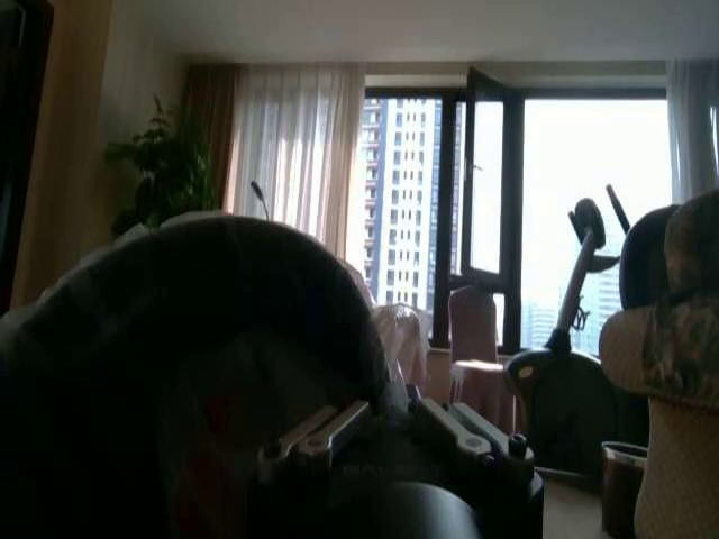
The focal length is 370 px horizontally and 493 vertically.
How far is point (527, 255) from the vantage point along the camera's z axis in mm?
3262

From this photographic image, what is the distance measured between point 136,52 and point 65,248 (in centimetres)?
129.6

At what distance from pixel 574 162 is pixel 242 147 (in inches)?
122.13

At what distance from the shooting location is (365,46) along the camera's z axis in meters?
3.20

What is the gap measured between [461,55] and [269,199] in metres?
1.98

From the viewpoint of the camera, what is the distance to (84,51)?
8.681 ft

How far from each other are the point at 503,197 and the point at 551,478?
76.48 inches

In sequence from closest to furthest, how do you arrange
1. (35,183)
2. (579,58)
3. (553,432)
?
1. (553,432)
2. (35,183)
3. (579,58)

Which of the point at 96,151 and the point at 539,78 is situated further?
the point at 539,78

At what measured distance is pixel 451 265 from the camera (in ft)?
10.84

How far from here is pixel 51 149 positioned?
2598mm

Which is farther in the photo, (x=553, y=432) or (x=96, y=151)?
(x=96, y=151)

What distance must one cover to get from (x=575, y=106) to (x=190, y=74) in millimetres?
3678

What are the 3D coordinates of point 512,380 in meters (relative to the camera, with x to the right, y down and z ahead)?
(0.913, 0.469, 2.198)

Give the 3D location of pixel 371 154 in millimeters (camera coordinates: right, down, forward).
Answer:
(92, -875, 3488)

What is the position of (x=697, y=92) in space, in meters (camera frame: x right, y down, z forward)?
(2.787, -1.145, 3.016)

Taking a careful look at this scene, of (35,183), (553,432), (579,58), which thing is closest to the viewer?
(553,432)

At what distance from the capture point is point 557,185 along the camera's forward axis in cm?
330.0

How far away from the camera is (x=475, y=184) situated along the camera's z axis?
3.18 meters

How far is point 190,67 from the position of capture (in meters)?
3.58

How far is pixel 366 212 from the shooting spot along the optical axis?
11.324 feet

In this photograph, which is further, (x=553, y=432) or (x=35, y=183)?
(x=35, y=183)

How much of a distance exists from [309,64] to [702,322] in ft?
11.04
